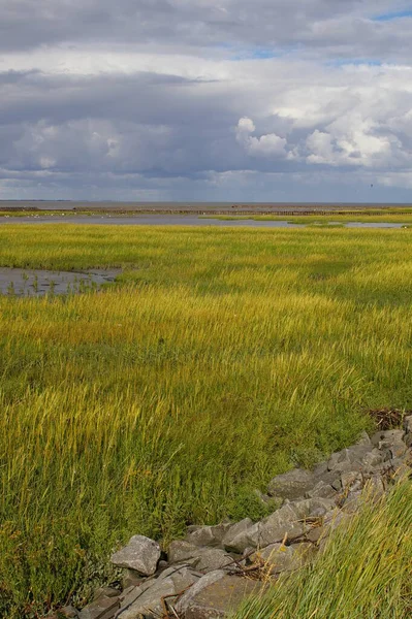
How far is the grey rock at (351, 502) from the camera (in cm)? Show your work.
Opposite edges: (359, 490), (346, 512)
Actual span ~ 19.2 cm
Span in the image = sqrt((359 - 346)**2 + (512 - 490)**2) = 26 px
Focal length ~ 640 px
Distance = focal length * actual span / span in the image = 640 * 19.2 / 26 = 472.6 cm
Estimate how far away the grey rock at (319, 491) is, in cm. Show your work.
Opposite edges: (307, 492), (336, 492)
Actual span ~ 26.0 cm
Span in the image = 336 - 307 = 29 px
Distance = focal length * actual span / span in the image = 640 * 26.0 / 29 = 573.8 cm
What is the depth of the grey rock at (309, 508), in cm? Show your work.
Opposite edges: (293, 510), (335, 506)
Actual span ~ 32.9 cm
Span in the image = sqrt((335 - 293)**2 + (510 - 506)**2) = 42 px
Distance = focal length * actual span / span in the image = 640 * 32.9 / 42 = 501.3 cm
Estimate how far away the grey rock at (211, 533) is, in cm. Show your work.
Opposite edges: (185, 537), (225, 534)
Actual span ~ 31.3 cm
Span in the image = sqrt((225 - 185)**2 + (537 - 534)**2) = 40 px
Distance = focal length * actual span / span in the image = 640 * 31.3 / 40 = 500.8 cm
